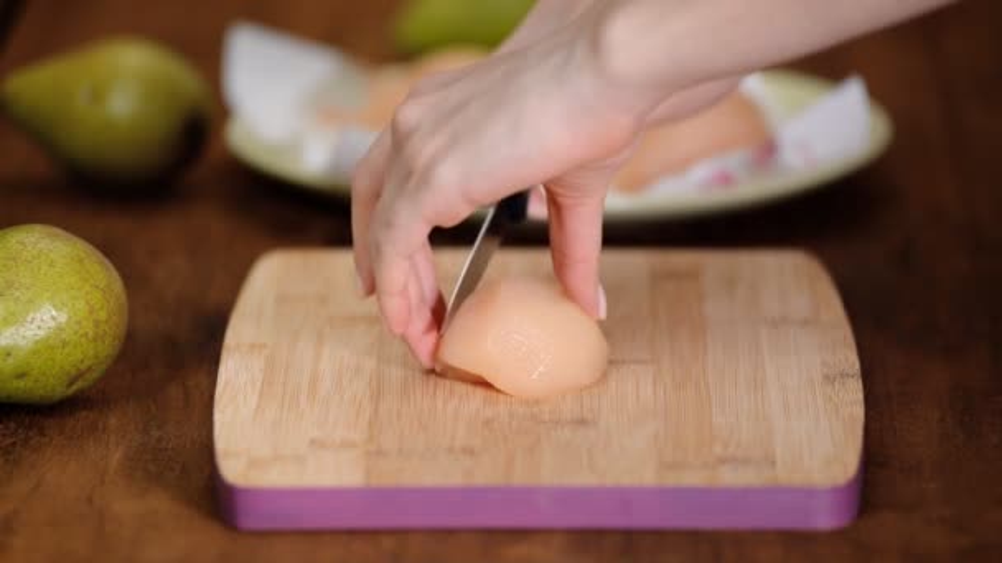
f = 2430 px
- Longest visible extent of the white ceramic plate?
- 12.5 inches
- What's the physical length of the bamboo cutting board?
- 9.9 inches
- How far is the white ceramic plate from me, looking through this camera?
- 45.2 inches
